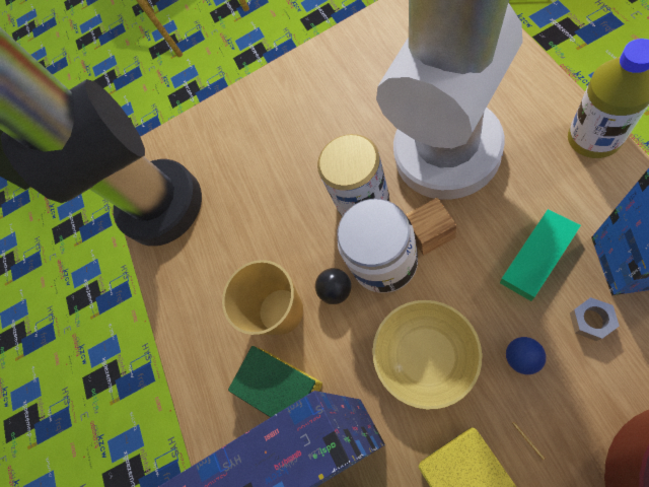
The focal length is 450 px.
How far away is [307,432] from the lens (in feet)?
1.08

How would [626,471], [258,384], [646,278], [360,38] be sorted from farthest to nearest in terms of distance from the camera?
1. [360,38]
2. [258,384]
3. [646,278]
4. [626,471]

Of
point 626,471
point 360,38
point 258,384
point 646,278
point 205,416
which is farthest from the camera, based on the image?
point 360,38

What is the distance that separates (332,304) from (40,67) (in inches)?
16.19

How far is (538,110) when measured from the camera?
60.3 cm

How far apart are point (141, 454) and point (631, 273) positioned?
5.061 ft

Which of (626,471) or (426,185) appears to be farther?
(426,185)

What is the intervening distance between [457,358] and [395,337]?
7.3cm

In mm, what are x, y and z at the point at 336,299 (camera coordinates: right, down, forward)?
(14, 68, 545)

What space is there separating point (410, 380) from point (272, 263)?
0.688ft

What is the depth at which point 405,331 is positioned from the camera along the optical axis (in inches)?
21.14

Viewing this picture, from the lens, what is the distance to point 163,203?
2.105ft

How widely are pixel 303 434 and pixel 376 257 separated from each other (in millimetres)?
203

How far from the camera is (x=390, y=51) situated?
697 mm

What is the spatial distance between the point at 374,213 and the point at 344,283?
0.334 ft

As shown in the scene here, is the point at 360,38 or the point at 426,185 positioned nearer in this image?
the point at 426,185

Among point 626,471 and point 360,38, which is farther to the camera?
point 360,38

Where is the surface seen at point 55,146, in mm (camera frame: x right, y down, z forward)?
(-290, -104, 484)

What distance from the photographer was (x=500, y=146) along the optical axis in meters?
0.56

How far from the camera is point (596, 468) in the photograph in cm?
45.2

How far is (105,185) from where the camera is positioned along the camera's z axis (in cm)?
55.8

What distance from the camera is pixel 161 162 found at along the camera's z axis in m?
0.69

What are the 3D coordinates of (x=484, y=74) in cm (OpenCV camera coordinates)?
(14.9, -15.8, 41.9)
